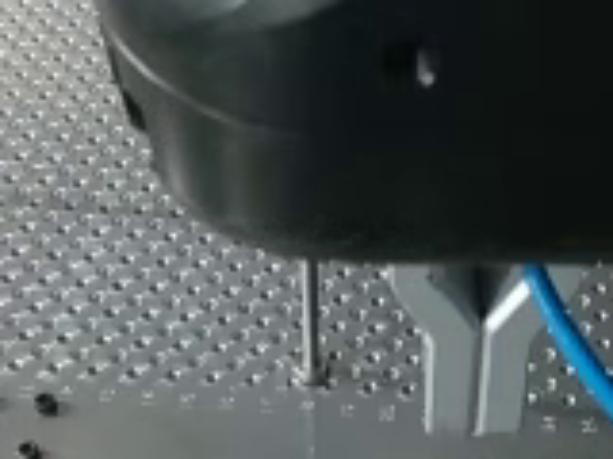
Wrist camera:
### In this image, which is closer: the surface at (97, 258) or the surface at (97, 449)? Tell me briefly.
The surface at (97, 449) is the nearer one.

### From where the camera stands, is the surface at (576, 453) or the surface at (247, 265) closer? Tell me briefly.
The surface at (576, 453), it seems.

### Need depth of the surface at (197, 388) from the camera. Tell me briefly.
Its depth is about 58.4 cm.

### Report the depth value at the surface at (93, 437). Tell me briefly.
I'd say 56.2 cm.

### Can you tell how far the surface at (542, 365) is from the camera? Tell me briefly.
59.1 cm from the camera.

